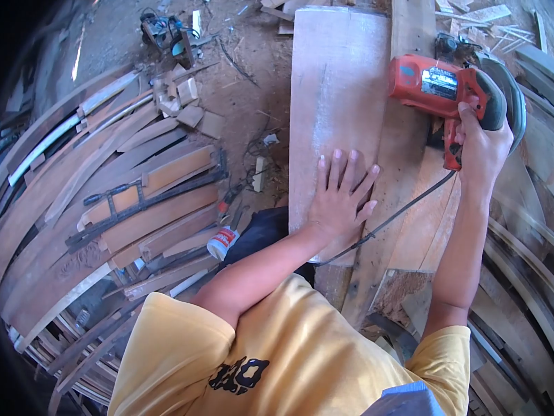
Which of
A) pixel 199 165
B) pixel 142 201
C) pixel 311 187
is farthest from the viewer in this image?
pixel 199 165

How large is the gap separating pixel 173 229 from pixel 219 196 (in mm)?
370

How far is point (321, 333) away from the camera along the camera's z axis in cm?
25.6

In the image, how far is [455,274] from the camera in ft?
0.796

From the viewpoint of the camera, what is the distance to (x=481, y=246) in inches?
8.11

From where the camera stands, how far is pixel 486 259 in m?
0.567

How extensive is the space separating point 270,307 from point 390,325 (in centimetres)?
141.6

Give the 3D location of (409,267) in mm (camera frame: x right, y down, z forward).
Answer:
(356, 160, 481)

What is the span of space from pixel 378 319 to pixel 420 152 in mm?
1443

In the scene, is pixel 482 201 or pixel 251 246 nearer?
pixel 482 201

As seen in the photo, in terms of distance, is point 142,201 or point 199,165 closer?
point 142,201

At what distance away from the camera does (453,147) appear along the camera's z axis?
238 mm

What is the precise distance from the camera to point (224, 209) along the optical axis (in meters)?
1.402

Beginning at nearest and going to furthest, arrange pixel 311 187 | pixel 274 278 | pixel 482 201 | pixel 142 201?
pixel 482 201, pixel 274 278, pixel 311 187, pixel 142 201

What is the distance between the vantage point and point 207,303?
25.4 centimetres

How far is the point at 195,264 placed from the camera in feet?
4.911

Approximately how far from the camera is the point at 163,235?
3.794ft

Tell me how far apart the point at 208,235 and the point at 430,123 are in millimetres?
1570

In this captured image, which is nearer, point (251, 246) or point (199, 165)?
point (251, 246)

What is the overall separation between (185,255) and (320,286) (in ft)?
3.947

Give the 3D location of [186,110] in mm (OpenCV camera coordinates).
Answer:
(-563, -578, 1112)

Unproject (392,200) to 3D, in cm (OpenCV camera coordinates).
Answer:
(24.2, -1.7, 40.4)

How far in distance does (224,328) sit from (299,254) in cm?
20.5
